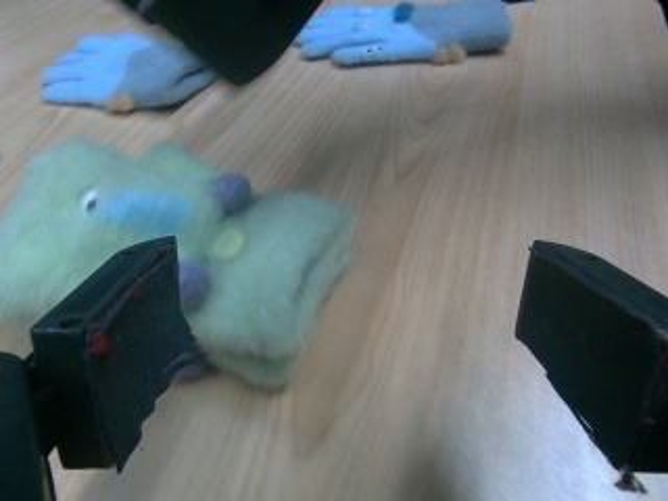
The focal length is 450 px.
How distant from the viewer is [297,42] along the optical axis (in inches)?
12.11

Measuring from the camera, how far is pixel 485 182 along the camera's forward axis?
0.205m

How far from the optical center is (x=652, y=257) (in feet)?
0.563

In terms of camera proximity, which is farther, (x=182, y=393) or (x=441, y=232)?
(x=441, y=232)

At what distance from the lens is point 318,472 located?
12.6 cm

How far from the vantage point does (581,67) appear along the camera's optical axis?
0.878ft

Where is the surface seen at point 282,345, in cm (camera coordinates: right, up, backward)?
(-1.5, -2.7, -13.0)

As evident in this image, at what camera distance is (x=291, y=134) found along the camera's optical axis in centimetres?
24.0

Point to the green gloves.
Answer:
(180, 259)

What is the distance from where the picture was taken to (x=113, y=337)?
0.068 meters

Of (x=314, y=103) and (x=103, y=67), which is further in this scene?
(x=103, y=67)

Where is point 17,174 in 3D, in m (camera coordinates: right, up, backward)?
(-0.169, 0.041, -0.231)

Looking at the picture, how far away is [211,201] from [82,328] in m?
0.076

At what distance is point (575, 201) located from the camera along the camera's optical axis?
7.63 inches

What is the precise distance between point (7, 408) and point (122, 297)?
0.022 m

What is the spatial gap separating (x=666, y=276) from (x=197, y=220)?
0.162 meters

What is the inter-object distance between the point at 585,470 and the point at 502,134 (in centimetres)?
15.7

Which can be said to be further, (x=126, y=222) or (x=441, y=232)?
(x=441, y=232)
